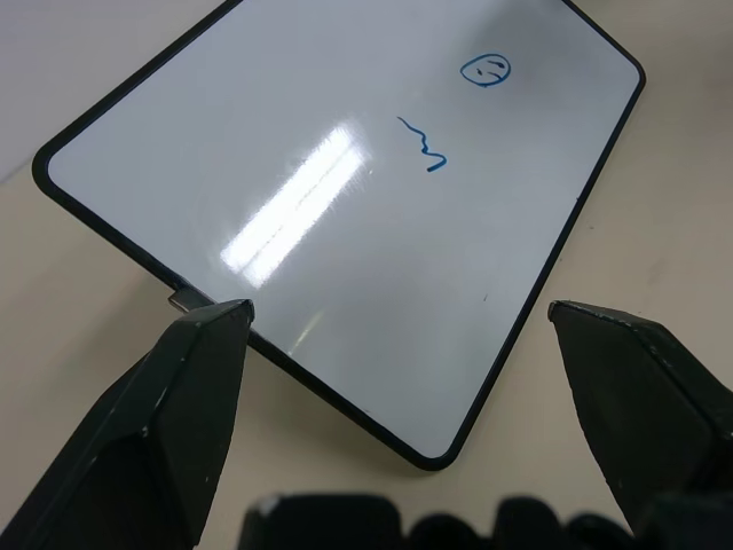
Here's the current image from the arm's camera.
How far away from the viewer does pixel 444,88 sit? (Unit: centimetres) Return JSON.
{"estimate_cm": 23.1}
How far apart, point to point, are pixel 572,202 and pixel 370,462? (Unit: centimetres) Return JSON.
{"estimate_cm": 16.7}
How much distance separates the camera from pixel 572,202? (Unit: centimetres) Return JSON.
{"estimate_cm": 23.8}
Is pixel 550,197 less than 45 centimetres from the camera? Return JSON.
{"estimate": true}
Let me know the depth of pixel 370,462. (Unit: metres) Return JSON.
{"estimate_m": 0.200}
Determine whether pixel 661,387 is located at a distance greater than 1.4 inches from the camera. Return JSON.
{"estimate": true}
